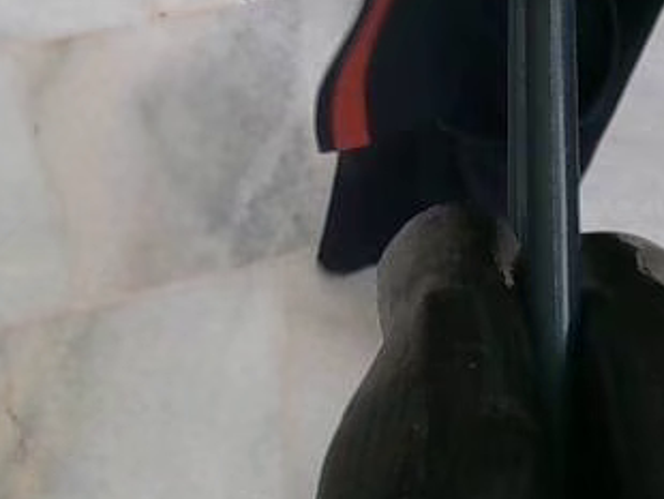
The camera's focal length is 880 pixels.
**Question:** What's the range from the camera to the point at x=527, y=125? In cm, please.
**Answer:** 8.2 cm

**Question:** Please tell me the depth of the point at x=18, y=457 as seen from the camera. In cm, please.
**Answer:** 75.0 cm

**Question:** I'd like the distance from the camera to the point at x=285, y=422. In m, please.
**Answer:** 0.751 m

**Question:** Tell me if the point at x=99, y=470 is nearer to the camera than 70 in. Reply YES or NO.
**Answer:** YES

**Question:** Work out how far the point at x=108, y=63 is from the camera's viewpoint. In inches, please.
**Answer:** 32.2 in

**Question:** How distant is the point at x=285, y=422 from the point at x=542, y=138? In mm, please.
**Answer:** 690 mm

